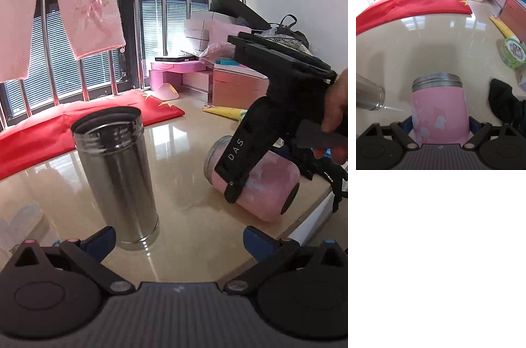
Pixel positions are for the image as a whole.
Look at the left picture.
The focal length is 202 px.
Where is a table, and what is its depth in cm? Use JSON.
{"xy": [194, 160], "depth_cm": 37.9}
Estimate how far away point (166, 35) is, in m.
0.746
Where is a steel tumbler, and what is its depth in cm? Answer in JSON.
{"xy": [119, 174], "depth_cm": 16.5}
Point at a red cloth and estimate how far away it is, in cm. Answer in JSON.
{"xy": [61, 138], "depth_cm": 47.0}
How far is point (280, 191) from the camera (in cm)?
19.9
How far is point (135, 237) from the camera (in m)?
0.218
